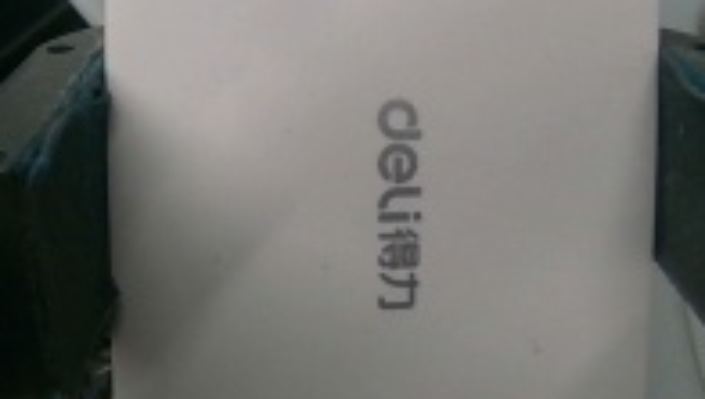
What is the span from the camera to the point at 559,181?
0.318 feet

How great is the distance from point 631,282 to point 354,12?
48mm

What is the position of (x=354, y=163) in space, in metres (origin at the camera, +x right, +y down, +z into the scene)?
(0.000, -0.004, 0.094)

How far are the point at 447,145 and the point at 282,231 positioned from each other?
23 millimetres

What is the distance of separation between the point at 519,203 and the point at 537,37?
0.80 inches

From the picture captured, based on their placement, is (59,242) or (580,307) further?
(580,307)

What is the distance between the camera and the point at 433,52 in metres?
0.093

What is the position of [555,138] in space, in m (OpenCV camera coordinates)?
(0.025, -0.008, 0.096)

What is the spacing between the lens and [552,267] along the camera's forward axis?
0.323 feet

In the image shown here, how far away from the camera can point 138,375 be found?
9.7 cm

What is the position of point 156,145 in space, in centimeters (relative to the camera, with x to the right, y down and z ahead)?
(-2.3, -0.6, 9.2)

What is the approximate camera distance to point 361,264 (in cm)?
9.6

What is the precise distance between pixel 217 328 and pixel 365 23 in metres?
0.041

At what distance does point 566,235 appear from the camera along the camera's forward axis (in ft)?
0.322

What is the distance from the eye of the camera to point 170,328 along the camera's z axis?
0.316 feet

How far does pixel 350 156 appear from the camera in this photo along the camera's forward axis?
0.309 feet

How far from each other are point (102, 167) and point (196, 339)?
0.024 meters

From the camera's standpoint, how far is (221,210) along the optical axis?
0.308 feet

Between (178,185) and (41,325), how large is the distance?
2.3cm
